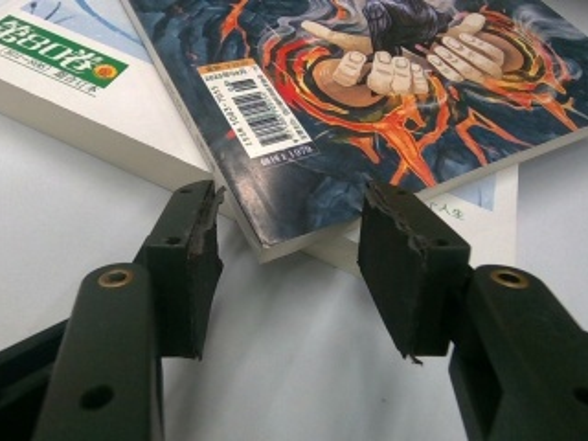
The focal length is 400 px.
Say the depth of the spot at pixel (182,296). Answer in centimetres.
6.8 centimetres
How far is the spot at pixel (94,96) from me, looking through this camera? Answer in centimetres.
11.8 centimetres
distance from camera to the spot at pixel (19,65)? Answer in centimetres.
11.8 centimetres
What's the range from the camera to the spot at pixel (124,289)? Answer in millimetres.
62 millimetres
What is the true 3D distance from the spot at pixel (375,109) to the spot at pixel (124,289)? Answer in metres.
0.091 metres
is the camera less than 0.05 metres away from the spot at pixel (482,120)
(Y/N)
N
